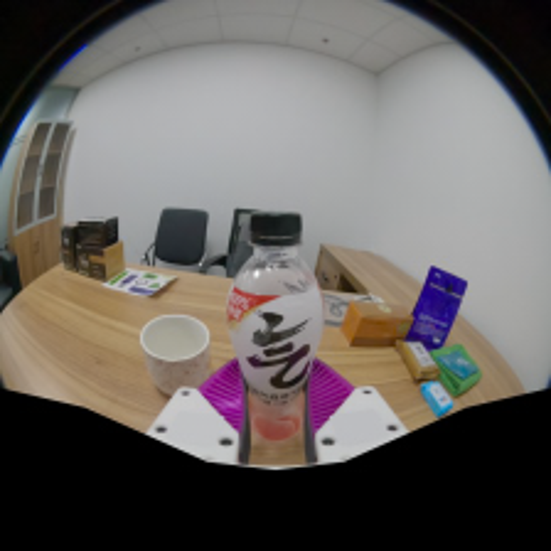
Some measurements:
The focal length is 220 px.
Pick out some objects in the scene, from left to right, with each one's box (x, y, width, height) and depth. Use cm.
1. white ceramic cup: [140, 315, 69, 81], 27.4 cm
2. black office chair: [143, 209, 66, 59], 136.8 cm
3. black office chair: [199, 209, 59, 69], 118.5 cm
4. orange cardboard box: [342, 303, 71, 44], 39.2 cm
5. brown snack package: [396, 339, 44, 42], 33.5 cm
6. purple snack bag: [406, 266, 61, 83], 40.5 cm

